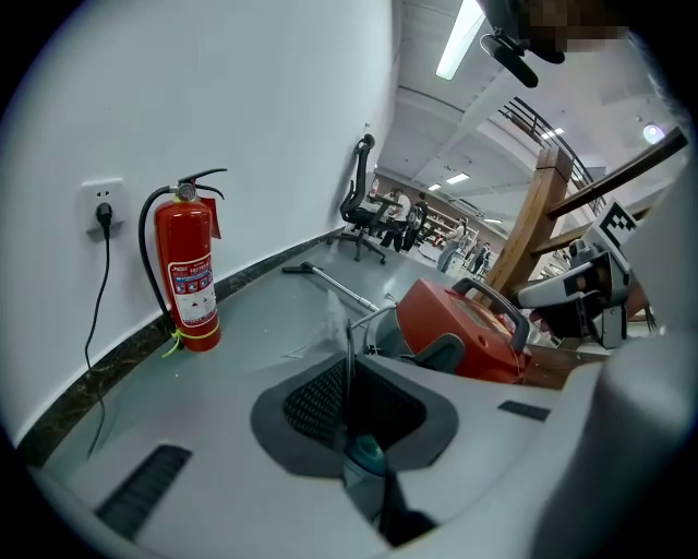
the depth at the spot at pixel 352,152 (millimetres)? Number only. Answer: 1346
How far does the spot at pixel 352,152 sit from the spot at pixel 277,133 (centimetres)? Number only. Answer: 112.8
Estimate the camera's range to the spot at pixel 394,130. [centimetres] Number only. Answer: 305.6
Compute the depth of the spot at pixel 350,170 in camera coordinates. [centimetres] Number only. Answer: 153.7
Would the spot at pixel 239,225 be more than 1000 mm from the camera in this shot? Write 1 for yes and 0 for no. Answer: 0
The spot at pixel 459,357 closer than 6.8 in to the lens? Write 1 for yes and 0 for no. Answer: 1
